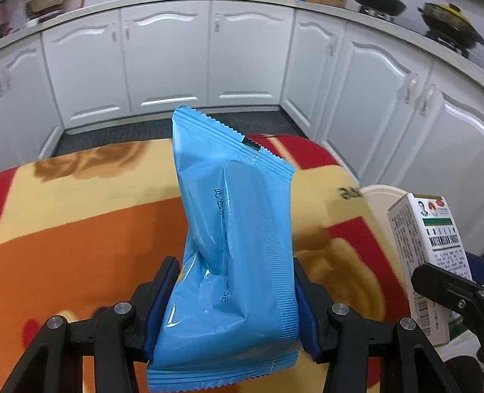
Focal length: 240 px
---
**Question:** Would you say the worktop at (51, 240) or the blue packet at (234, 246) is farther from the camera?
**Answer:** The worktop

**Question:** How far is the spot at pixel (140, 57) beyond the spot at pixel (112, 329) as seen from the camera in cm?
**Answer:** 96.4 cm

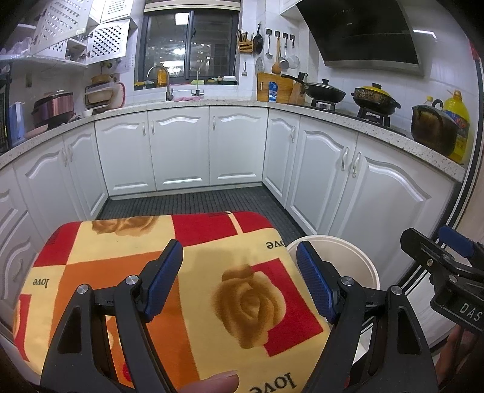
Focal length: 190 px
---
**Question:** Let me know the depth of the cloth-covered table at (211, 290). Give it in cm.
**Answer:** 25.8 cm

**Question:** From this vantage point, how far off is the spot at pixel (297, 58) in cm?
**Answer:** 137.4 cm

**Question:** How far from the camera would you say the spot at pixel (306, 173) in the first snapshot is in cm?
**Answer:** 28.4 cm

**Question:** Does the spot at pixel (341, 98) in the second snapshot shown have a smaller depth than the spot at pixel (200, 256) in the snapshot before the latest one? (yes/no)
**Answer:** No

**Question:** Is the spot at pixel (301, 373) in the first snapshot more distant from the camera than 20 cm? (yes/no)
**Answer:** No

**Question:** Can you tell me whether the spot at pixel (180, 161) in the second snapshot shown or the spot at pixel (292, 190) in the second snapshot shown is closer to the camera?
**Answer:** The spot at pixel (292, 190) in the second snapshot shown

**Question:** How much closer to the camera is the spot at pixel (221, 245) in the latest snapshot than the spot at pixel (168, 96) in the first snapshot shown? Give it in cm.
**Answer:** 90.8 cm

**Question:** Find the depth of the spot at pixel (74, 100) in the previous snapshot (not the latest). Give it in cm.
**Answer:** 104.6 cm

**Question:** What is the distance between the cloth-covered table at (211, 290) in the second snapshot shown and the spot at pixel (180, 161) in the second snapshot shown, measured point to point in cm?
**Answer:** 127.4 cm

